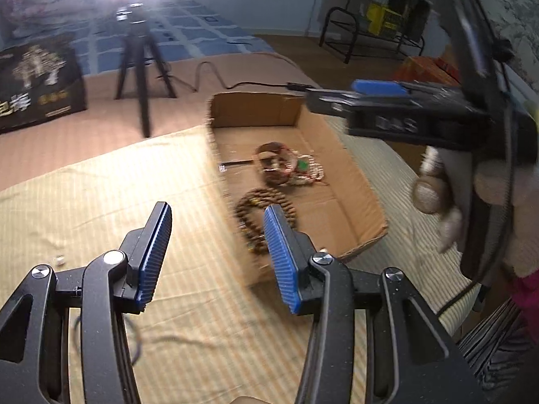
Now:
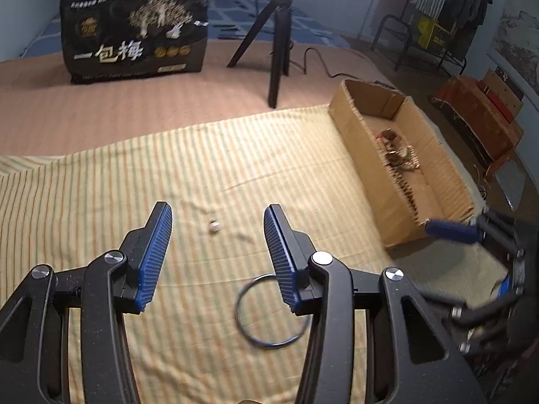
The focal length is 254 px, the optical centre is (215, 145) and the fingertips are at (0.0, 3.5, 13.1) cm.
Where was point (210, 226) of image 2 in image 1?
[57, 260]
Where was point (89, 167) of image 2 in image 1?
out of view
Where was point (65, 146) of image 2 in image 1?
out of view
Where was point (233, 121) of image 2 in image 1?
[97, 158]
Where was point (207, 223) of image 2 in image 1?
[55, 258]
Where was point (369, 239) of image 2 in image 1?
[223, 276]
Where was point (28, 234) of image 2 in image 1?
out of view
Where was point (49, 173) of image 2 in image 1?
out of view
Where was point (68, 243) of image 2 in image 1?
out of view
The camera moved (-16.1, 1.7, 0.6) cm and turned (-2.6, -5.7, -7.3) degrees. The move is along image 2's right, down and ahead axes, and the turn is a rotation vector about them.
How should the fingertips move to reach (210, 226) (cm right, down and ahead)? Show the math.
In image 1: (57, 260)
Lens distortion: too large to triangulate
Depth by eye ≈ 23.5 cm
Right of the camera ≈ -0.5 cm
Down from the camera ≈ 7.8 cm
Offset = (right, down, depth) - fingertips = (-0.5, 7.8, 23.5) - (0.0, 3.5, 13.1) = (-0.5, 4.3, 10.4) cm
If I closed now, would that point be between the fingertips? no
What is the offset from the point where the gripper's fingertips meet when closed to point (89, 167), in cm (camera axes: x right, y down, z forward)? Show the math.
In image 1: out of view, so can't triangulate
Depth by eye ≈ 26.0 cm
Right of the camera ≈ -14.2 cm
Down from the camera ≈ 2.5 cm
Offset = (right, down, depth) - fingertips = (-14.2, 2.5, 26.0) - (0.0, 3.5, 13.1) = (-14.2, -1.0, 12.9) cm
If I closed now, would that point be between the fingertips? no
